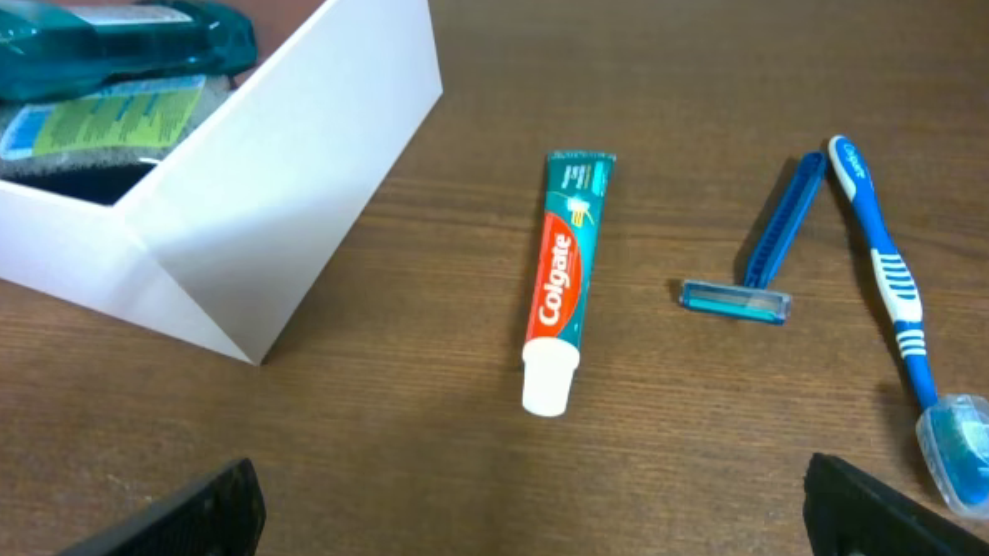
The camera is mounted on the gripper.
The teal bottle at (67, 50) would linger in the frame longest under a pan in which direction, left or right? left
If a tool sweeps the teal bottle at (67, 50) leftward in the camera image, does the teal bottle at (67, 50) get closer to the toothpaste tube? no
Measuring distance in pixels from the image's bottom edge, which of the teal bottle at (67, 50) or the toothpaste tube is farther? the teal bottle
